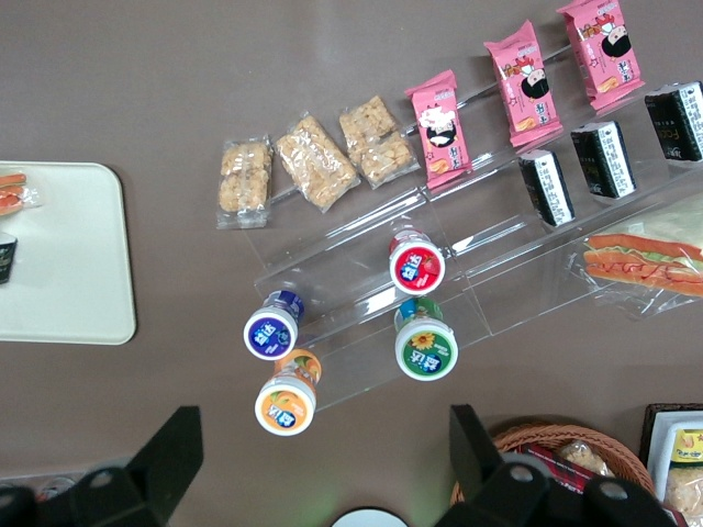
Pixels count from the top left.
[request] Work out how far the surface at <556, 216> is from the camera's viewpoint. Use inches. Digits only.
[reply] 16.8
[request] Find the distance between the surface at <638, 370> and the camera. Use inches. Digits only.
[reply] 24.1
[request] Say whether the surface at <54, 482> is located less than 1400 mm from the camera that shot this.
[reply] Yes
